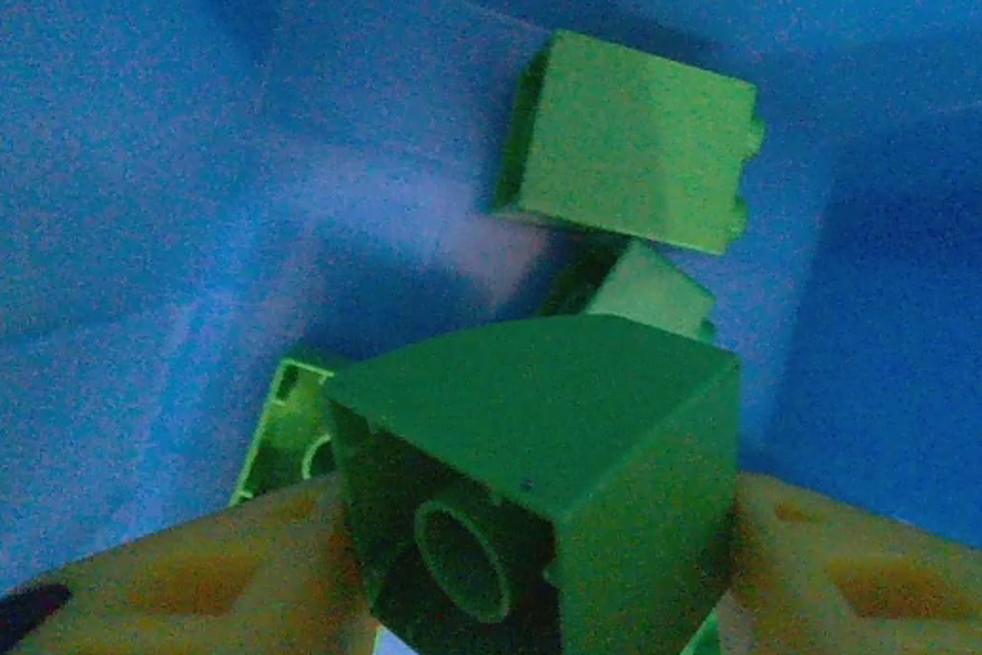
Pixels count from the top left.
> In the image from the wrist camera, what shift lines the gripper up on the green brick @ (553,492) (cm)?
right 0.1, then up 3.0
